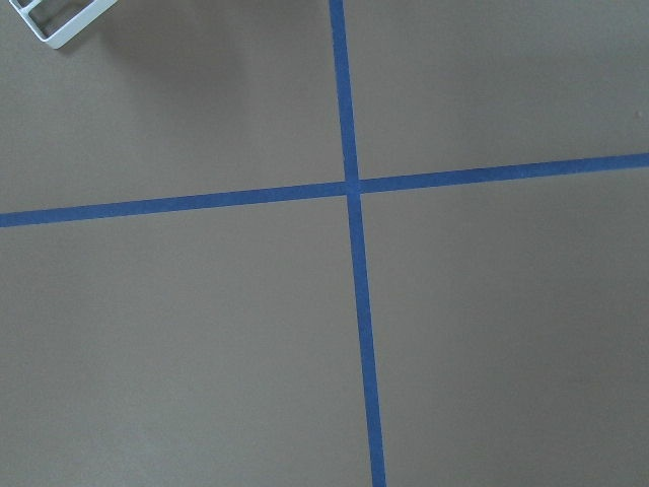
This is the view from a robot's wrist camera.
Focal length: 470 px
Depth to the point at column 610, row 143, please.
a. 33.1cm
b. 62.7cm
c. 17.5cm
a.
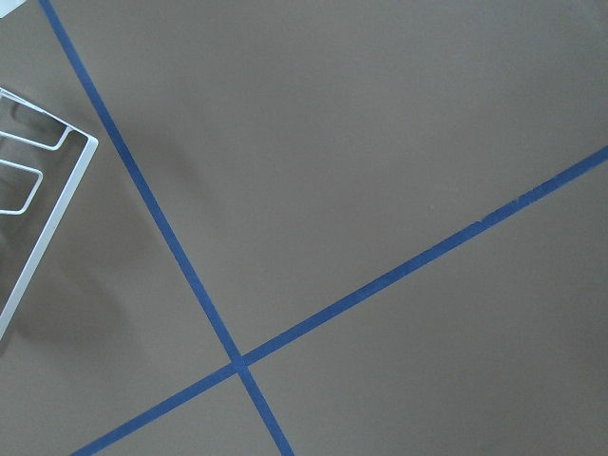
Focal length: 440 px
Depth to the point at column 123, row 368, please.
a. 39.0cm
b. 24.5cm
a.
